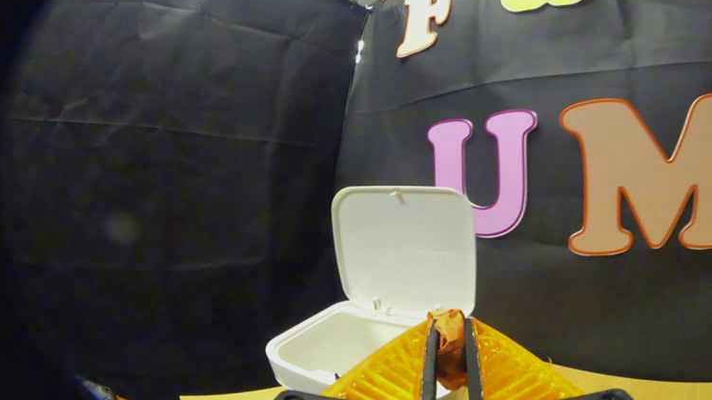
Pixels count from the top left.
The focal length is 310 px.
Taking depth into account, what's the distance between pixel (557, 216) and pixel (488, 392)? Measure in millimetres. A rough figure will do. 538
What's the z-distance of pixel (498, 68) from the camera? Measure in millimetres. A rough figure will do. 597
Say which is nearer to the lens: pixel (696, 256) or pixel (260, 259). pixel (696, 256)
